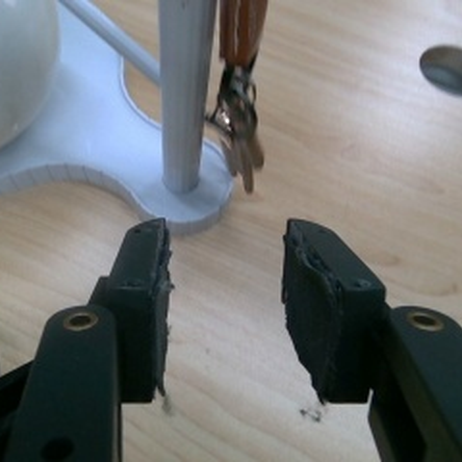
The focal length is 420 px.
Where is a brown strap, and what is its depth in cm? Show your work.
Position in the image: (231, 33)
Endpoints: (220, 33), (260, 33)
Apparent span = 260 − 220 = 40 px
Physical span ≈ 1.4 cm
Distance from the camera = focal length × physical span / apparent span = 420 × 1.4 / 40 = 14.7 cm
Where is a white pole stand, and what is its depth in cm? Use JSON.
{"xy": [93, 141], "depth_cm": 23.9}
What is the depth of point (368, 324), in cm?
7.5
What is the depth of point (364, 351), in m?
0.076
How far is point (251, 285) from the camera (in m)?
0.221
